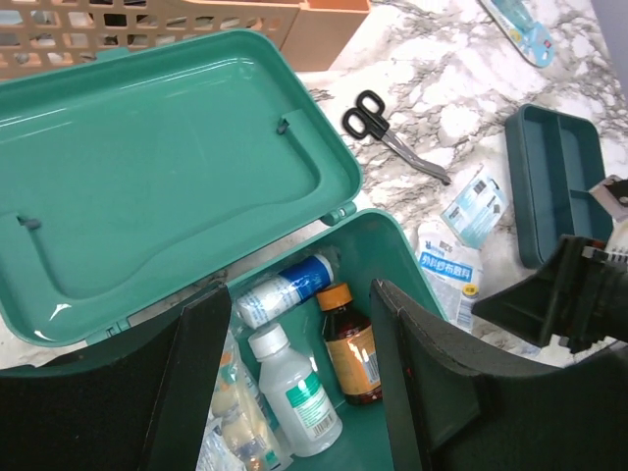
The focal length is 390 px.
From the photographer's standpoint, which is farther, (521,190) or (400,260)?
(521,190)

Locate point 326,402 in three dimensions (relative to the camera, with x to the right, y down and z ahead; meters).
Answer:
(0.007, 0.127, 0.301)

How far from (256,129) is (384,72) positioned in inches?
9.06

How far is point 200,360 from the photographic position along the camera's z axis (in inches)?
4.35

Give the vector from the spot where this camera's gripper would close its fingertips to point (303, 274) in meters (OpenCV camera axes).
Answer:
(-0.005, 0.010, 0.174)

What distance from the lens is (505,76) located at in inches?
20.61

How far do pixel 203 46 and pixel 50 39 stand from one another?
0.103 meters

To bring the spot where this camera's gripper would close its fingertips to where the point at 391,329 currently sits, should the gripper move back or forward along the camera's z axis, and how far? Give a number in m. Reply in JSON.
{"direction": "back", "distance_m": 0.037}

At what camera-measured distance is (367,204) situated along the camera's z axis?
39.9 centimetres

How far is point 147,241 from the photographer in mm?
229

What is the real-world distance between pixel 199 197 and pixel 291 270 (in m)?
0.108

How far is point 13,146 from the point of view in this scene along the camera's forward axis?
0.729ft

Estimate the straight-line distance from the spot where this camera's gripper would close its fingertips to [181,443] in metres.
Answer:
0.068

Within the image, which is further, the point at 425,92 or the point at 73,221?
the point at 425,92

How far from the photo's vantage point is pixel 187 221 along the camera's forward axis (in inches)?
9.49

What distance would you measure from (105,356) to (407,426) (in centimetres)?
7.0

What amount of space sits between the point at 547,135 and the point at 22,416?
2.019ft

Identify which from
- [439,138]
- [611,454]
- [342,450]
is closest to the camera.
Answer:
[611,454]

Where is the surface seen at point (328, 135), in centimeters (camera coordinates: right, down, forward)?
(0.7, -7.4, 27.3)

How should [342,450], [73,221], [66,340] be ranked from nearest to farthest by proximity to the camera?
1. [66,340]
2. [73,221]
3. [342,450]

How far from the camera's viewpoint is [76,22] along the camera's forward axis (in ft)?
0.841

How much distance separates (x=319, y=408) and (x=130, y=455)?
24.2 centimetres

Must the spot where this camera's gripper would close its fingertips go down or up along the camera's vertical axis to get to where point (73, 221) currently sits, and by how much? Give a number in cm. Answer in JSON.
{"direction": "up", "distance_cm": 3.0}

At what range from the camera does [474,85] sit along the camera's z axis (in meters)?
0.495

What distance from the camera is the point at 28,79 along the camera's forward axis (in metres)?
0.220

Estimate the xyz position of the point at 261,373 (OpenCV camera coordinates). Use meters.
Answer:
(-0.044, 0.104, 0.303)

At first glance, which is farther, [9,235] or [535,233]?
[535,233]
